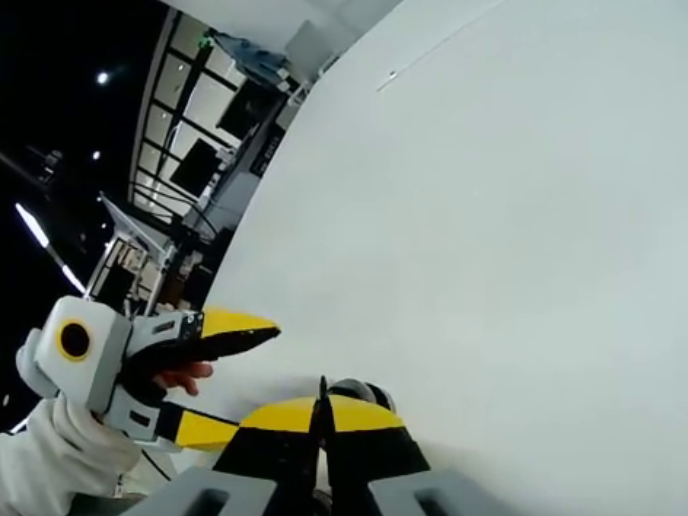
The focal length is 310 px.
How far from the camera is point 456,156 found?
7.76 inches

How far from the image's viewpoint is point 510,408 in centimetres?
9.6

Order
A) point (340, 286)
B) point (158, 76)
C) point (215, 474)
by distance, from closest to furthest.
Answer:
point (215, 474)
point (340, 286)
point (158, 76)

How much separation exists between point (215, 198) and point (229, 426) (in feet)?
7.990

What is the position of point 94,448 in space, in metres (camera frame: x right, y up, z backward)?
(-0.212, -0.172, -0.163)

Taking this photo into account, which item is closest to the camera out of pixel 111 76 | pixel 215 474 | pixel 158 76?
pixel 215 474

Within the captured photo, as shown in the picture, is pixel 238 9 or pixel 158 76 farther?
pixel 158 76

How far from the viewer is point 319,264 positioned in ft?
0.915

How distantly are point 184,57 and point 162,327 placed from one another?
4016 millimetres

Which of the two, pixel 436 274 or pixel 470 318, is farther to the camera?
pixel 436 274

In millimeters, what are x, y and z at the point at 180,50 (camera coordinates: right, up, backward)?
(-1899, 2508, -2692)

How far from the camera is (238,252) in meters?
0.572

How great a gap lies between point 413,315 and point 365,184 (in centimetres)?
16.1

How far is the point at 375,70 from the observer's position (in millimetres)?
476

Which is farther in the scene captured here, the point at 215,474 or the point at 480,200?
the point at 480,200

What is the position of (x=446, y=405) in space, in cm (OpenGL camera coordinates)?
(4.6, -6.4, -12.0)

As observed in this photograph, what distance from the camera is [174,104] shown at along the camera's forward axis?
335.2 cm

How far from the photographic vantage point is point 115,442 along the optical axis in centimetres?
17.2

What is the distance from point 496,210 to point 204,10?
280.6cm

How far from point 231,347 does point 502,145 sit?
0.206m

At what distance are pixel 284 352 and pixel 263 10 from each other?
8.361 feet

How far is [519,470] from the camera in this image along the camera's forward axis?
0.078 m

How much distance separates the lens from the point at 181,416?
13.5 centimetres
